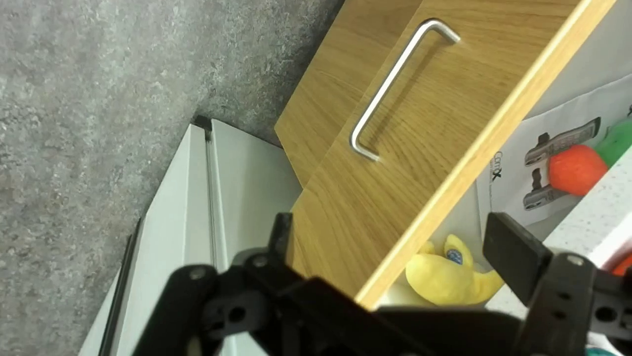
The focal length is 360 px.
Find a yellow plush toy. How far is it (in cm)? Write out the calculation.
Pixel: (444, 279)
Edge pixels: (429, 302), (472, 255)
Size in pixels = √((472 − 429)² + (302 − 255)²) = 64 px
Actual size ≈ 7.0 cm
Distance = focal length × actual size ÷ size in pixels = 360 × 7.0 ÷ 64 = 39.4 cm
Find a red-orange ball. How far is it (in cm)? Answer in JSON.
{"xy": [577, 169], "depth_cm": 36.4}
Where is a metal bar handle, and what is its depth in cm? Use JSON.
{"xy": [384, 88], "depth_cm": 26.6}
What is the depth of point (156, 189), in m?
1.10
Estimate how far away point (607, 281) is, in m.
0.11
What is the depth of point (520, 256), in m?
0.13
